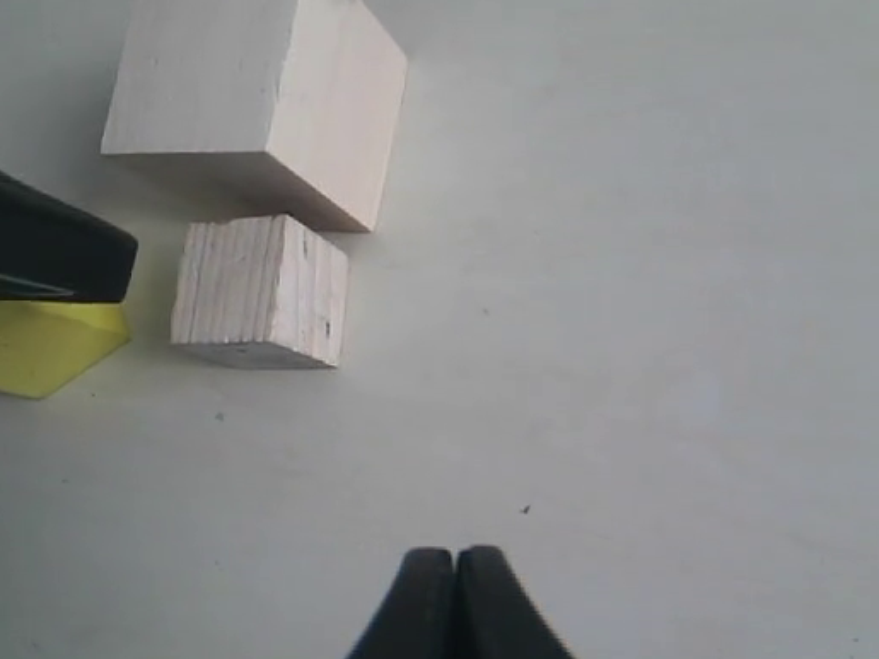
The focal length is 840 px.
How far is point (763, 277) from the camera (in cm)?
28.8
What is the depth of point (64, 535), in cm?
39.2
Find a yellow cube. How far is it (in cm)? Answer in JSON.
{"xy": [21, 349], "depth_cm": 37.3}
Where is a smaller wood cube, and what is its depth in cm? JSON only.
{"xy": [263, 285], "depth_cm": 31.0}
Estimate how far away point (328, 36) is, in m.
0.31
